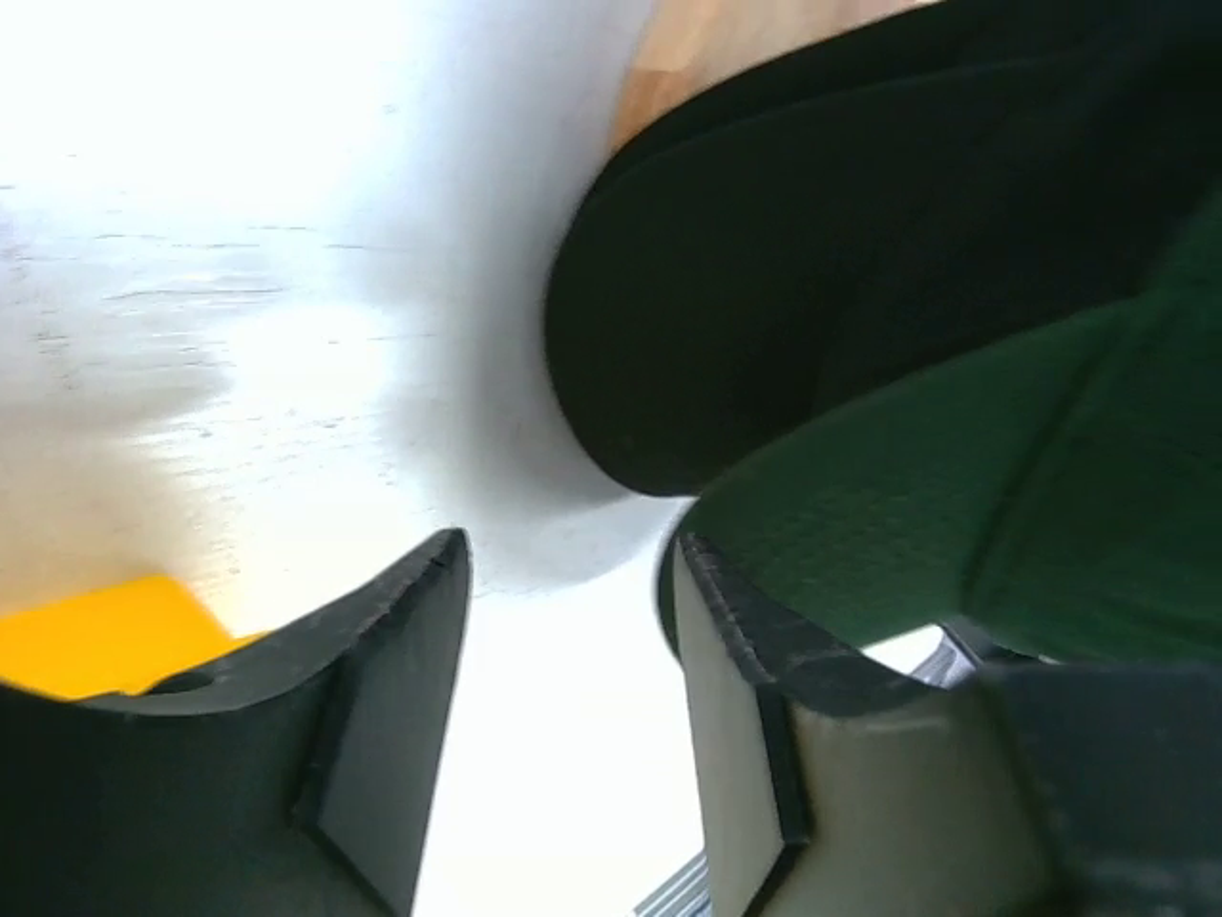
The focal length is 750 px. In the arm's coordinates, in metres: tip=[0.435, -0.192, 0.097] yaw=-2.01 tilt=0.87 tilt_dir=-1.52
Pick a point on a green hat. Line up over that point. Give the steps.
Green hat: pixel (1024, 488)
Where the gripper would land: (374, 432)
Gap right in the picture ≈ 0.051 m
Gap up in the picture ≈ 0.019 m, ignoring height (the point only appears below the landing spot because of the viewpoint)
Picture right, in the arm's axes = (cos(yaw), sin(yaw)) = (cos(-2.01), sin(-2.01)) = (-0.425, -0.905)
Picture up, in the arm's axes = (-sin(yaw), cos(yaw)) = (0.905, -0.425)
Move = gap right · picture right + gap up · picture up = 0.051 · (-0.425, -0.905) + 0.019 · (0.905, -0.425) = (-0.004, -0.054) m
Goal = tip + move = (0.435, -0.192) + (-0.004, -0.054) = (0.431, -0.246) m
Distance to move = √((-0.004)² + (-0.054)²) = 0.054 m
Lined up to begin with (within 0.02 m)? 0.054 ≥ 0.02, so no
